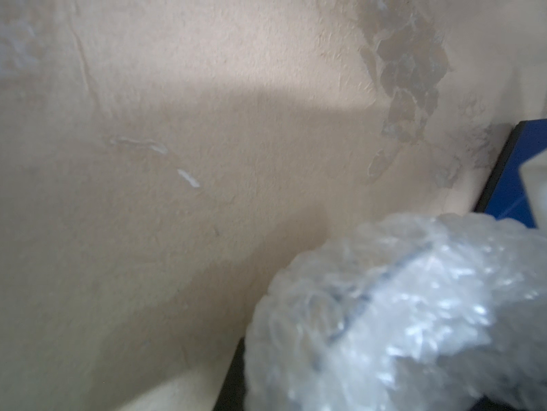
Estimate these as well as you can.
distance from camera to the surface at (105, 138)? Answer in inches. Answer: 2.8
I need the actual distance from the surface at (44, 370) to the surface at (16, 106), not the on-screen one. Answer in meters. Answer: 0.077
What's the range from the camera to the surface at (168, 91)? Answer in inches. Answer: 3.1
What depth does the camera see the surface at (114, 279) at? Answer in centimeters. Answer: 7.9
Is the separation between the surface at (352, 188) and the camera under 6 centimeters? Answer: no
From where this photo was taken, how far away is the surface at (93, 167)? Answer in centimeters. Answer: 7.2
